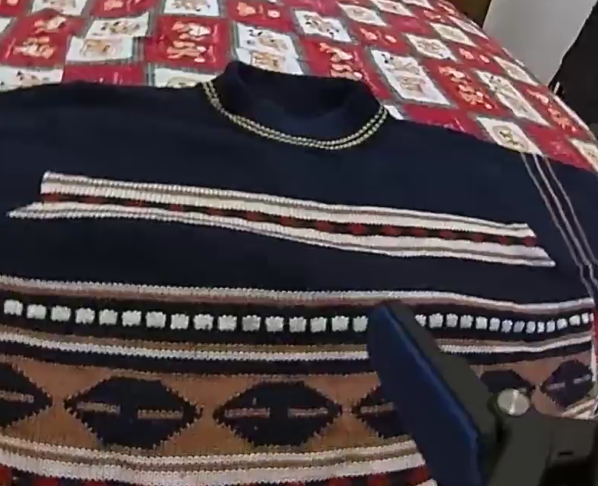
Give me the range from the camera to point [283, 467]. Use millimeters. 236mm
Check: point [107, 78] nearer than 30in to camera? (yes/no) Yes
